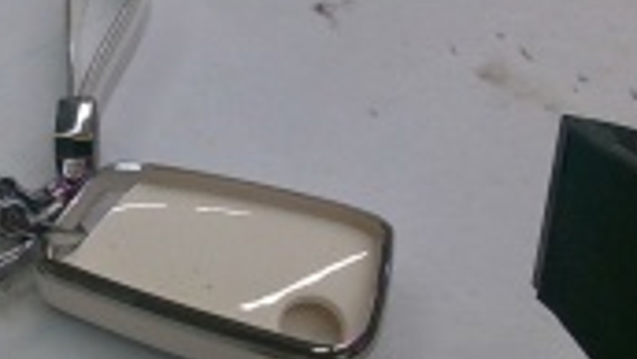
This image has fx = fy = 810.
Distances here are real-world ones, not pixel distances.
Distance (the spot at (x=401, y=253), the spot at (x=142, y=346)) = 6.2 centimetres
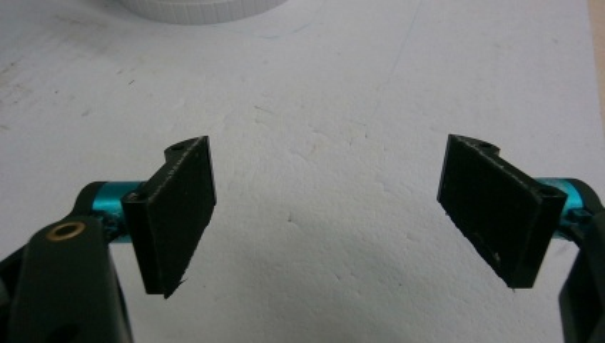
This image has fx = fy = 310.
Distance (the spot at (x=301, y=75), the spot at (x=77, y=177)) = 13.7 centimetres
